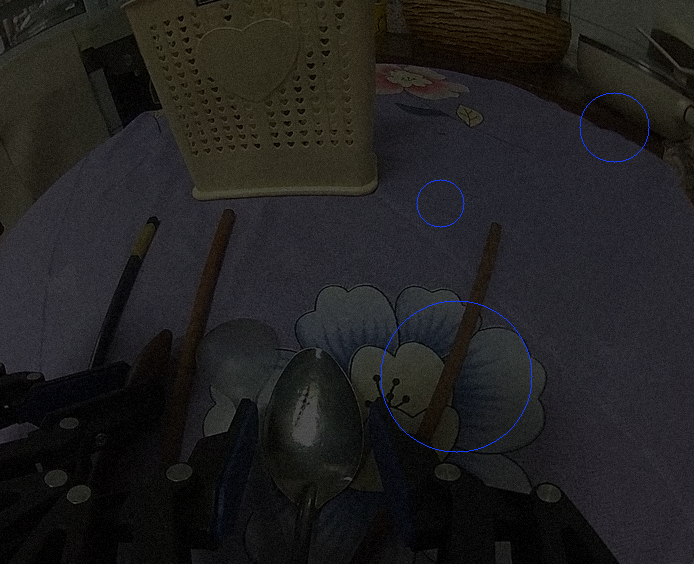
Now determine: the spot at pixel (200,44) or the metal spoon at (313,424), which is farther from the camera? the spot at pixel (200,44)
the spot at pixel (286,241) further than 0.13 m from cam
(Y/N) Y
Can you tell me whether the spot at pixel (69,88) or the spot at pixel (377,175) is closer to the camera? the spot at pixel (377,175)
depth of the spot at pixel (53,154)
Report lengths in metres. 0.65 m
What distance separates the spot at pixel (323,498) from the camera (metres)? 0.10 m
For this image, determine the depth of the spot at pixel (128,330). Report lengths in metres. 0.16 m
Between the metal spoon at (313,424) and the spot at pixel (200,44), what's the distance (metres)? 0.20 m
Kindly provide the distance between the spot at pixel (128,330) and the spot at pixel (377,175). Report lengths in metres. 0.19 m
